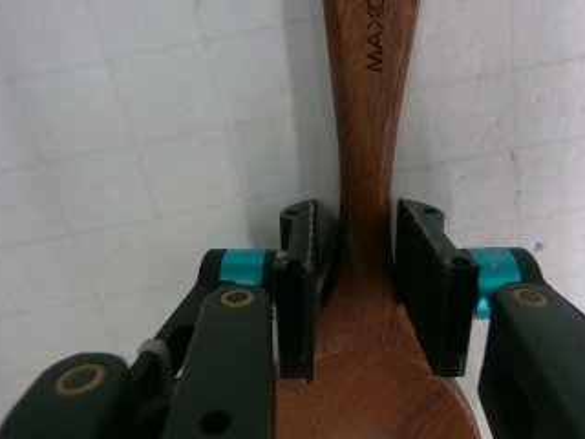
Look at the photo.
pixel [501, 119] or pixel [185, 346] in front ... pixel [185, 346]
the spoon @ [372, 110] camera range ... 7.9 centimeters
depth reading for pixel [434, 150] ... 10.0 centimeters
pixel [377, 28] camera depth ... 7.5 centimeters
